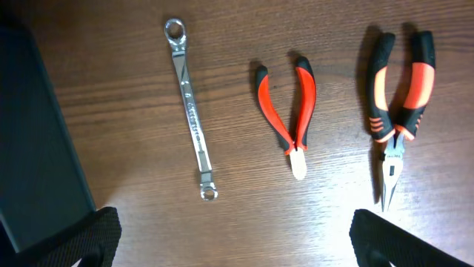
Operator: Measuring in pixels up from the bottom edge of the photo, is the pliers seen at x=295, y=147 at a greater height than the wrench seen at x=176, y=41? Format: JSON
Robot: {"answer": "no"}
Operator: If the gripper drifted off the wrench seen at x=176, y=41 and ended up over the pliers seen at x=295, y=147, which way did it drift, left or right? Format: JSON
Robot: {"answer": "right"}
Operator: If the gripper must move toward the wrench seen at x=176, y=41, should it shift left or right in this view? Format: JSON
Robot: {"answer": "left"}
